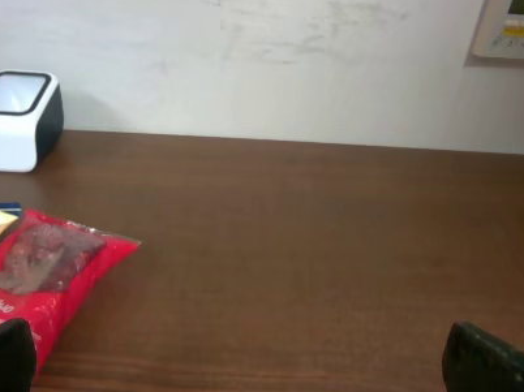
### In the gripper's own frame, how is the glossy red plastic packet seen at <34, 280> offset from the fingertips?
14.6 cm to the left, then 11.5 cm down, then 17.3 cm forward

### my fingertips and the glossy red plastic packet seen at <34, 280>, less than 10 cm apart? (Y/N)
N

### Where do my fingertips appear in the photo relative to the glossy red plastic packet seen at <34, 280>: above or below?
below

